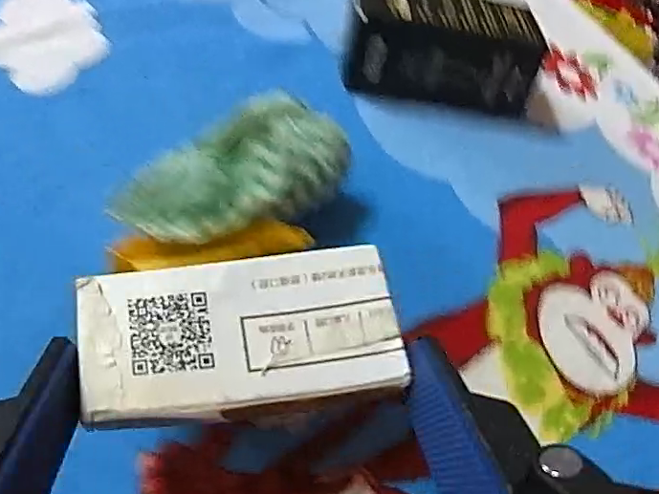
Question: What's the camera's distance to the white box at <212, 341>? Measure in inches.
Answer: Roughly 4 inches.

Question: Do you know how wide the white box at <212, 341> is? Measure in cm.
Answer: Roughly 3 centimeters.

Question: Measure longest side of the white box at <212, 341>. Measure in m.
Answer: Roughly 0.06 meters.

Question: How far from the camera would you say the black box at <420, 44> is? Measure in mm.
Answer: Roughly 222 millimeters.

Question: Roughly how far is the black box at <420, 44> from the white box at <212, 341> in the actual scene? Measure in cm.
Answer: Roughly 16 centimeters.

